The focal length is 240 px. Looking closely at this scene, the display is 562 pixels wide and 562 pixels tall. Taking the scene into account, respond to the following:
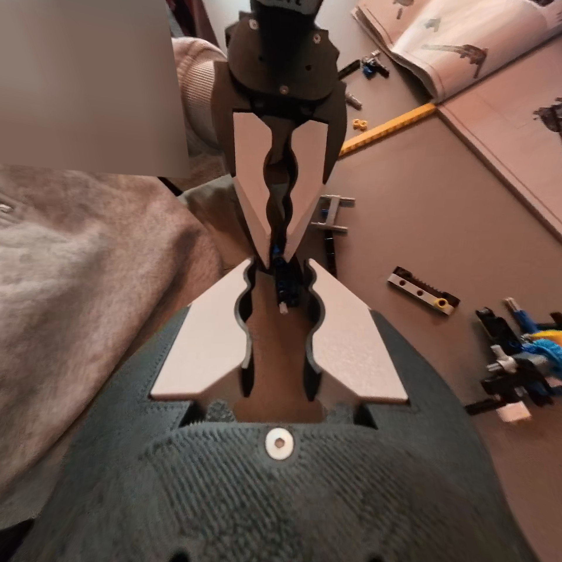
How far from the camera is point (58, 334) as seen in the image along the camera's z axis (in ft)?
0.549

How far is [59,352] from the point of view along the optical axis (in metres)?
0.167

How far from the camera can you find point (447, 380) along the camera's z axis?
0.622 feet

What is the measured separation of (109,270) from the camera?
8.21 inches

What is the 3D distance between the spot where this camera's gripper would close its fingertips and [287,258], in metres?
0.013

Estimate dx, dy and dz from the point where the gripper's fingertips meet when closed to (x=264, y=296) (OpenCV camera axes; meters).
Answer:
(-0.020, 0.033, 0.127)

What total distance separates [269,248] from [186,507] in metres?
0.133

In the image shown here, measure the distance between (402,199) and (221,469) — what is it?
0.255m

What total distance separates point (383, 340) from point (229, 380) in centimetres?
5.1

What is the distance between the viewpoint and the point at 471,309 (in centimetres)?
19.5

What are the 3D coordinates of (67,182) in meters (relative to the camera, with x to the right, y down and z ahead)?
(-0.194, -0.089, 0.213)

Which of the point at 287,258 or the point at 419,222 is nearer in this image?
the point at 287,258

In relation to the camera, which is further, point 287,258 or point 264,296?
point 264,296

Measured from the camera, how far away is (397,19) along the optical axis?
268 mm

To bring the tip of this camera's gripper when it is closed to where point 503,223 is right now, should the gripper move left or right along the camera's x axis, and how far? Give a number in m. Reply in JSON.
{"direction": "right", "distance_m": 0.190}

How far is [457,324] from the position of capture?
19.6 centimetres

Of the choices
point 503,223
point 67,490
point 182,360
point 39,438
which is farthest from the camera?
point 503,223

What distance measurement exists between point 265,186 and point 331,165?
48mm

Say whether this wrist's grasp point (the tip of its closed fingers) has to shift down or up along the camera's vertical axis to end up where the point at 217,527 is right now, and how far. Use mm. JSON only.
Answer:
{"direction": "down", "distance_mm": 56}

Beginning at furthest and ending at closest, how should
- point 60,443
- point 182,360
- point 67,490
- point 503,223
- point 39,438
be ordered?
point 503,223 → point 60,443 → point 39,438 → point 182,360 → point 67,490

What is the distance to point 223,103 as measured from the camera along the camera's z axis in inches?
5.85

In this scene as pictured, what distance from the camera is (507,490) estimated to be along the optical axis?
166 mm

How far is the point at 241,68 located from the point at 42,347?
0.728ft

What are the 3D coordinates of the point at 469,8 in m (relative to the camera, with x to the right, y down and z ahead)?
(0.190, -0.275, 0.238)

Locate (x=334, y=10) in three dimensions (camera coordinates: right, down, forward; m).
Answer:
(0.070, -0.354, 0.308)

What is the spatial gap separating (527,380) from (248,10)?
1.827ft

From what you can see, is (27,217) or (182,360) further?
(27,217)
